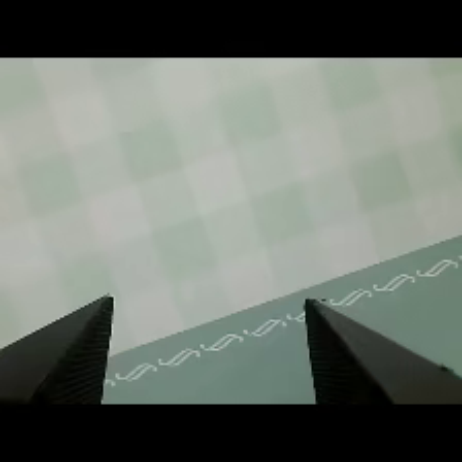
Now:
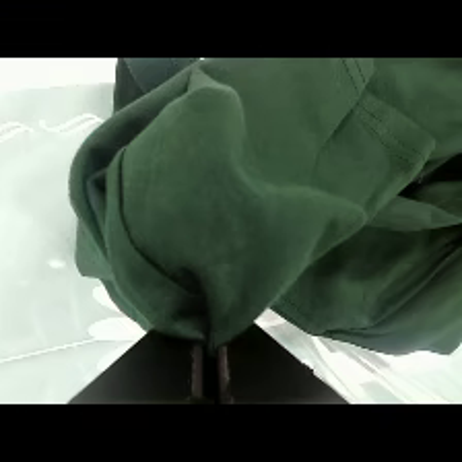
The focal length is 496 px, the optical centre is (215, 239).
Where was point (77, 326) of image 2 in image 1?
out of view
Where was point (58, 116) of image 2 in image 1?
[129, 373]
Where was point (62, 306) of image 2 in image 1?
out of view
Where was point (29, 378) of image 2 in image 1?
out of view
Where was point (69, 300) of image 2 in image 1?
out of view
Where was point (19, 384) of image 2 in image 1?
out of view
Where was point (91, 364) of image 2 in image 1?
out of view
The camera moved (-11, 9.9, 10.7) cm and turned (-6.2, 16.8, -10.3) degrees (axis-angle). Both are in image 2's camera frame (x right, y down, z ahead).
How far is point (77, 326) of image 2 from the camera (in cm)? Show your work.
In image 1: out of view, so can't triangulate
Depth ~ 26.2 cm
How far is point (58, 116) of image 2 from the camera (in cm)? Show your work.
In image 1: (129, 373)
Lens distortion: small
Without the rotation = (129, 373) rotated by (6.2, -16.8, 10.3) degrees = (-50, 295)
Disparity in y = 295 - 116 = 179 px
Pixels from centre = 295 - 239 = 56 px
Depth = (focal length * move down - pixels from centre * move ahead) / disparity = (496 * 9.9 - 56 * 10.7) / 179 = (4910.4 - 599.2) / 179 = 4311.2 / 179 = 24.1 cm
